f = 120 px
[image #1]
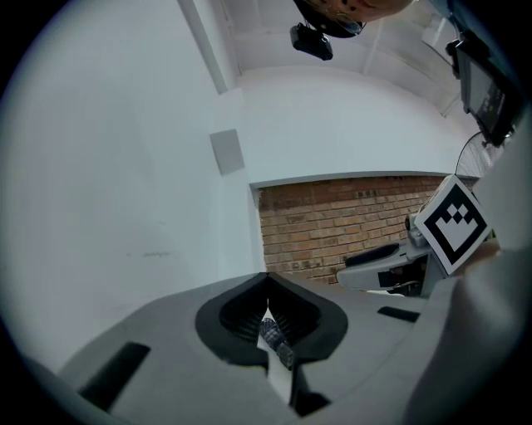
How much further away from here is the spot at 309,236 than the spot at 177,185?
Approximately 41.1 cm.
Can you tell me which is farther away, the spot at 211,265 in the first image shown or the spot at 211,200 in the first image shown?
The spot at 211,200 in the first image shown.
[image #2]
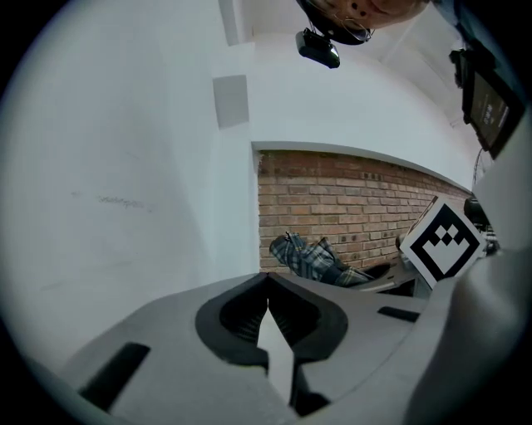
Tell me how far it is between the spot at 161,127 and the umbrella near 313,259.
Approximately 39.1 cm.
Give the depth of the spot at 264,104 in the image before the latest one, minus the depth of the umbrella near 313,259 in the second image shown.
68.0 cm.
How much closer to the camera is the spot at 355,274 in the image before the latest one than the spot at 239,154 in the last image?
39.2 cm.
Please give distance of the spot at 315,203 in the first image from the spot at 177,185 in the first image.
Approximately 76.2 cm.
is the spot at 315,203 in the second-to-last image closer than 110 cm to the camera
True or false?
True.
